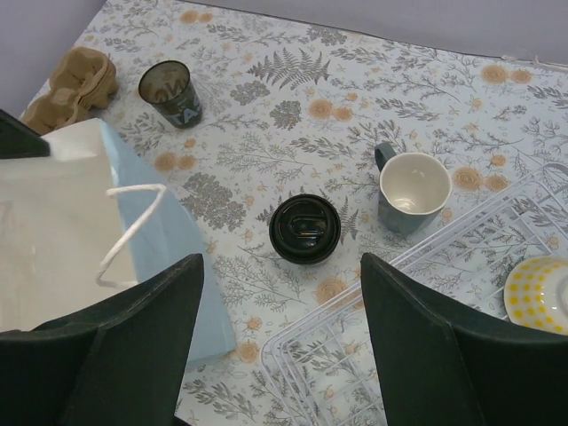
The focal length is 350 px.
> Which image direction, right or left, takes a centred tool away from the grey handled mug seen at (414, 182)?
left
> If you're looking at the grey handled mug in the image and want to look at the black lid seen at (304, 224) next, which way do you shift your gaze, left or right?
left
